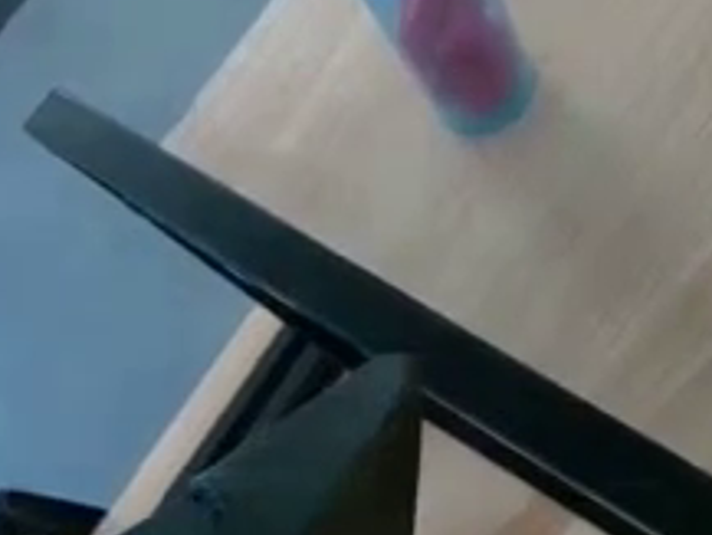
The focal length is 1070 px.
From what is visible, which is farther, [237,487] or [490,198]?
[490,198]

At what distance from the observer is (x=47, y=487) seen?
4.623 feet

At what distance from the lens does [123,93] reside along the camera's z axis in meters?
1.60

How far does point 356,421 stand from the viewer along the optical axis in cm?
8.8

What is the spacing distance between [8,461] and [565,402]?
4.539 ft

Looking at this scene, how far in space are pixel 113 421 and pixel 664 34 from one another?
1267mm

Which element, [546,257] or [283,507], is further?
[546,257]

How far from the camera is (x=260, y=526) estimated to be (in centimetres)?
7.1

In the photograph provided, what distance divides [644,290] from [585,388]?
22mm

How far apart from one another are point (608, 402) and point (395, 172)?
0.222 ft

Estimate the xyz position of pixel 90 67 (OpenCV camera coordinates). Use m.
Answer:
(-0.381, -0.297, 1.643)

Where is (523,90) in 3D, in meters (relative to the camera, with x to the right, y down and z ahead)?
(0.034, -0.036, 0.213)

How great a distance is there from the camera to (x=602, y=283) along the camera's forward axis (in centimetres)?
19.9

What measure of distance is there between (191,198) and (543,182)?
6.8 centimetres

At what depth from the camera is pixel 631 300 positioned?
0.640 feet

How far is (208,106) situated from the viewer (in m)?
0.25

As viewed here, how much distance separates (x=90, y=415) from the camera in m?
1.42

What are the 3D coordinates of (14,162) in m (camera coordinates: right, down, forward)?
(-0.480, -0.154, 1.630)

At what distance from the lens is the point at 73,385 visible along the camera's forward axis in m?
1.45

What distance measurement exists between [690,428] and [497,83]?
75mm
